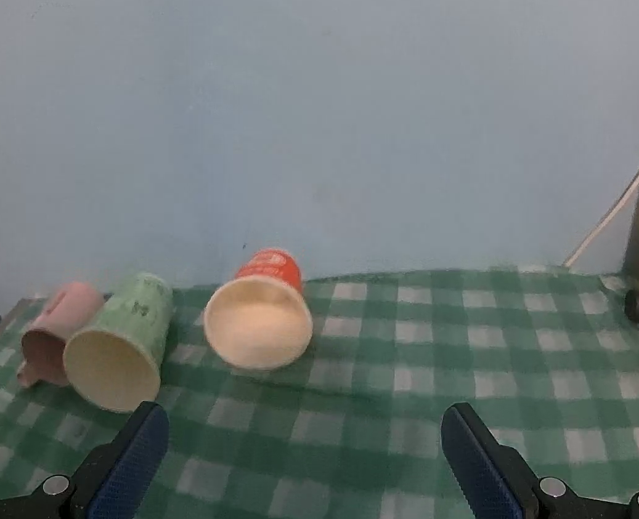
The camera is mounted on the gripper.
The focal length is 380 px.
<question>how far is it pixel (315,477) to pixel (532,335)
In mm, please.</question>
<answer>238 mm</answer>
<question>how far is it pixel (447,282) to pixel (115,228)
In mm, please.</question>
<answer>399 mm</answer>
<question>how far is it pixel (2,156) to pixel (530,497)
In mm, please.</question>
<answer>615 mm</answer>
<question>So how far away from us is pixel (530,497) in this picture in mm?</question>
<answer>61 mm</answer>
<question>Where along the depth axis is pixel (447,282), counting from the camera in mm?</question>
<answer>404 mm</answer>
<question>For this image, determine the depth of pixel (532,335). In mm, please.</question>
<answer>316 mm</answer>
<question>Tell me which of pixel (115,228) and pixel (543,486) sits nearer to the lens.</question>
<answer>pixel (543,486)</answer>
